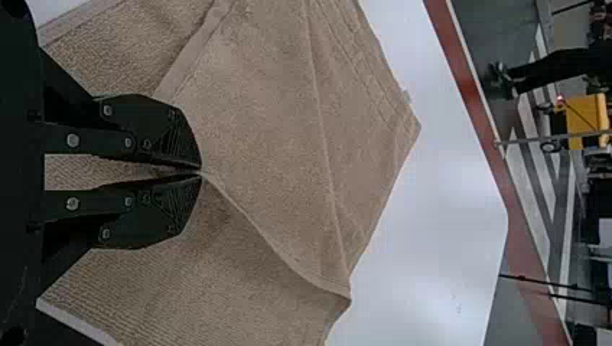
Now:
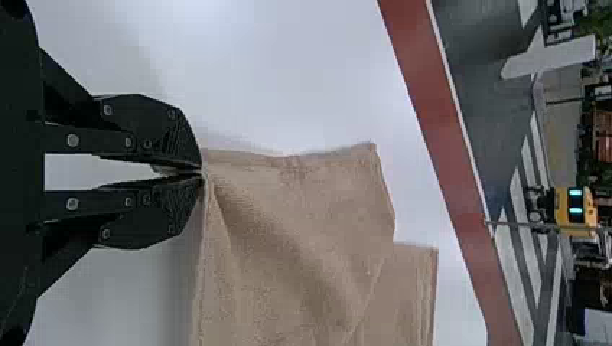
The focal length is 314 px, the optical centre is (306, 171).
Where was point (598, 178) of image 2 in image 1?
[609, 89]
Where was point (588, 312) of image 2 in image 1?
[602, 221]
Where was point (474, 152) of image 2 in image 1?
[478, 73]
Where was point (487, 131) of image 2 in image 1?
[490, 50]
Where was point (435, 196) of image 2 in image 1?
[444, 74]
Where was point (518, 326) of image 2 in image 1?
[535, 241]
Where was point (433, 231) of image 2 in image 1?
[446, 109]
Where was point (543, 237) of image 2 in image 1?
[555, 155]
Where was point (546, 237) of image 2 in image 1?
[558, 155]
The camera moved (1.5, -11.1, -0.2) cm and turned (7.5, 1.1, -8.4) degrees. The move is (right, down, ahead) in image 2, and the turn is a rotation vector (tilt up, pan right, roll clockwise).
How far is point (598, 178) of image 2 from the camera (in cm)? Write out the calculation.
In image 1: (609, 89)
Lens distortion: small
With the camera's turn undone = (609, 89) rotated by (-7.5, -1.1, 8.4) degrees = (598, 175)
Parallax in y = 175 - 178 = -3 px, too small to triangulate
Estimated depth ≈ 818.4 cm
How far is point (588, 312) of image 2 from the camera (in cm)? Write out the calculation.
In image 1: (602, 221)
Lens distortion: small
With the camera's turn undone = (602, 221) rotated by (-7.5, -1.1, 8.4) degrees = (588, 307)
Parallax in y = 307 - 312 = -5 px, too small to triangulate
Estimated depth ≈ 636.6 cm
